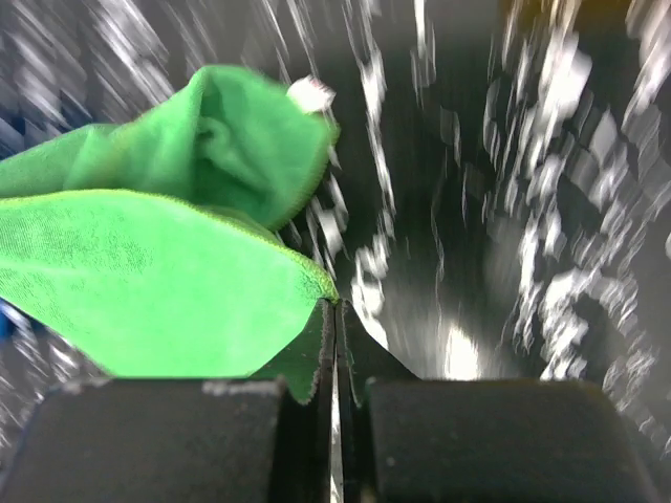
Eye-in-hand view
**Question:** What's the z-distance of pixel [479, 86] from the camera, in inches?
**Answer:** 10.9 in

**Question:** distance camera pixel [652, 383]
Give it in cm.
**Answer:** 27.2 cm

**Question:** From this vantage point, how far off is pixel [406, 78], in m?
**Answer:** 0.289 m

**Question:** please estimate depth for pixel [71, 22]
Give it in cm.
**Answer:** 35.9 cm

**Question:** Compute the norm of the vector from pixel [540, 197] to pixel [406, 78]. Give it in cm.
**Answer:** 12.4 cm

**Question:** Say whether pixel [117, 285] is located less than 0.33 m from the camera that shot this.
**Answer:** yes

